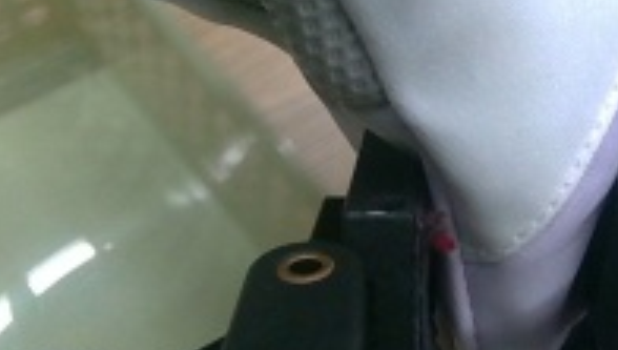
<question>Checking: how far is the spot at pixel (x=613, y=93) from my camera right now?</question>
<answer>7.2 centimeters</answer>
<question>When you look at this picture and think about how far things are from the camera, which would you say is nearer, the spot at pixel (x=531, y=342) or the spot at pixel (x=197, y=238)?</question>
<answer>The spot at pixel (x=531, y=342)</answer>
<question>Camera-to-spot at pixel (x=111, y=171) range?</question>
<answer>30.3 centimeters</answer>
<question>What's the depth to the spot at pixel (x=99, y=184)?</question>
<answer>30.0 centimeters</answer>
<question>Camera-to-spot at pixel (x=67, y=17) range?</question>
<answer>32.2 centimeters</answer>
